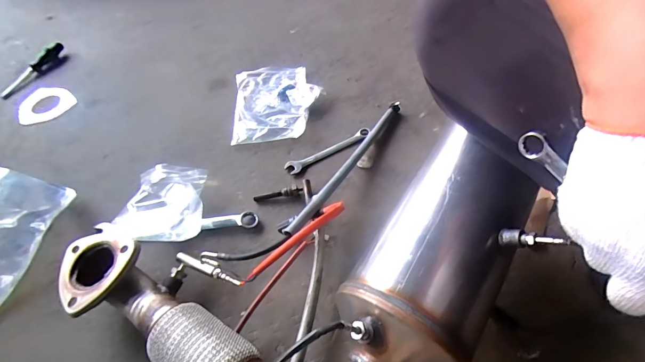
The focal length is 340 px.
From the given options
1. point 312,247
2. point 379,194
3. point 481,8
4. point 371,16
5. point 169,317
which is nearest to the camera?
point 481,8

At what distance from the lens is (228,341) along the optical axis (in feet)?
1.271

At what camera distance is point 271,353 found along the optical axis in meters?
0.473

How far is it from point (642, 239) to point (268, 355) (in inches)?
17.12

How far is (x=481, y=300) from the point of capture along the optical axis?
36.0 cm

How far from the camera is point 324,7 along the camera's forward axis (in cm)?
103.9

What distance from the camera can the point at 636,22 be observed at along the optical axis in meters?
0.186

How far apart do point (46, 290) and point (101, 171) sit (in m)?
0.239

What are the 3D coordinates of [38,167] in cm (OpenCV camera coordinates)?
(-57.4, -2.7, 68.5)

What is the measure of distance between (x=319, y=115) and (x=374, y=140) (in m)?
0.135

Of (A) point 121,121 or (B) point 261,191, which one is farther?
(A) point 121,121

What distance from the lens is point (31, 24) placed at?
3.661ft

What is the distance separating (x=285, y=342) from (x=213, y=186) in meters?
0.306

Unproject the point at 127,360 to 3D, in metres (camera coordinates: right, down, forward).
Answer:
(-0.272, 0.249, 0.472)

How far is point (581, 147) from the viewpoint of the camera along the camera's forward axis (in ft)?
0.711

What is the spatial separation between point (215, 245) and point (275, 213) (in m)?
0.113

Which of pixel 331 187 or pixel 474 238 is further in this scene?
pixel 331 187

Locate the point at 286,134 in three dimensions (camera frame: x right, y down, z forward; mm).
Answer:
(-74, -96, 695)

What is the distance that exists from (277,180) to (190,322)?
298 mm

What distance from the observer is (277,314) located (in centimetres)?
50.1

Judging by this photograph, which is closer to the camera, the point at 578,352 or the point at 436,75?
the point at 436,75

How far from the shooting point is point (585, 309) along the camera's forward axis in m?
0.475

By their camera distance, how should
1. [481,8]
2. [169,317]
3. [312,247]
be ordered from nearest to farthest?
[481,8]
[169,317]
[312,247]
